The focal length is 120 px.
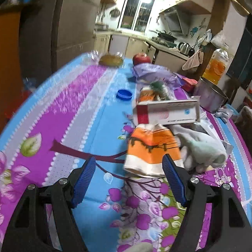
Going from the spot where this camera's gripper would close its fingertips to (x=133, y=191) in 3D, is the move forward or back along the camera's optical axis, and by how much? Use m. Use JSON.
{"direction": "forward", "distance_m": 0.021}

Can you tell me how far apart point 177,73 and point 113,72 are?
1364mm

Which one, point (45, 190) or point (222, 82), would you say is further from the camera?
point (222, 82)

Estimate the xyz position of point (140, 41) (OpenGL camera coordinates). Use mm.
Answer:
(322, 1966, -2222)

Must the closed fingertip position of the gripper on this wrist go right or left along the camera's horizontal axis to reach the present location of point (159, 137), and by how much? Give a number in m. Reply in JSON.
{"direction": "right", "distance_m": 0.051}

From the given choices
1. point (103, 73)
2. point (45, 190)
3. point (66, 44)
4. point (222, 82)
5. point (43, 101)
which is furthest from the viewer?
point (222, 82)

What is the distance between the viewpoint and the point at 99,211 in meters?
0.122

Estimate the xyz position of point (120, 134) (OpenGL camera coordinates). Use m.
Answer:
(-0.009, -0.016, -0.217)

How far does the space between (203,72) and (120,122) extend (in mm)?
1428

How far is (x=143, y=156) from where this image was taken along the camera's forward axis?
6.47 inches

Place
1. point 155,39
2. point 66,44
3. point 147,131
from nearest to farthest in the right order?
1. point 147,131
2. point 66,44
3. point 155,39

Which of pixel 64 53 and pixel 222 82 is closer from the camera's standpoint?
pixel 64 53

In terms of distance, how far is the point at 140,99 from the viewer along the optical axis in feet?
0.875

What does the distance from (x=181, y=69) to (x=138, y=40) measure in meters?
1.556

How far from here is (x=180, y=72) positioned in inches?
54.78

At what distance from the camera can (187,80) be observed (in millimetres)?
427

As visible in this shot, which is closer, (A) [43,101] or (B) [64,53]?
(A) [43,101]

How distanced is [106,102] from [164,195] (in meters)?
0.227

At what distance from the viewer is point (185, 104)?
0.676 feet

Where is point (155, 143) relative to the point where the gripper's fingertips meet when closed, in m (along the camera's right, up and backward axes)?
(0.042, 0.009, -0.051)

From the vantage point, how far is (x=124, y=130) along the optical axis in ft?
0.742

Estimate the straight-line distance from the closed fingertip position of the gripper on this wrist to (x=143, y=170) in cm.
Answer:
3.9

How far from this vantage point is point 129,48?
2.381m

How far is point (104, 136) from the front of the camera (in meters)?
0.206

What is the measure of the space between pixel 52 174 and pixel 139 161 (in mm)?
129

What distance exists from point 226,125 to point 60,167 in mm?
553

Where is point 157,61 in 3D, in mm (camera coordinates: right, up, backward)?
(407, 844, -1347)
